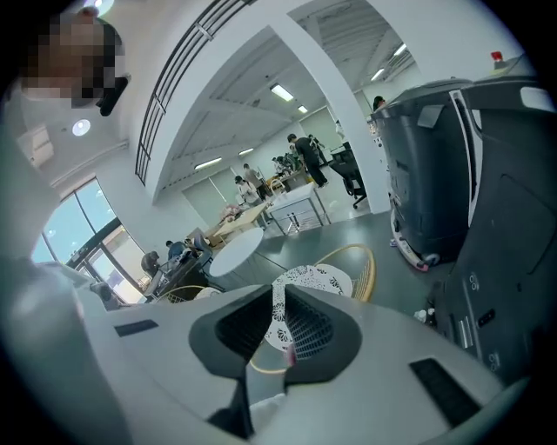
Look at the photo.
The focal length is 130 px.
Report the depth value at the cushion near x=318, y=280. 55.5cm
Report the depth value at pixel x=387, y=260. 86.8cm
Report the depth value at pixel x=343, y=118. 97.2cm
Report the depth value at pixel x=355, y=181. 172.7cm
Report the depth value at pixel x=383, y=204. 128.3cm
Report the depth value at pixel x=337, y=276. 51.8cm
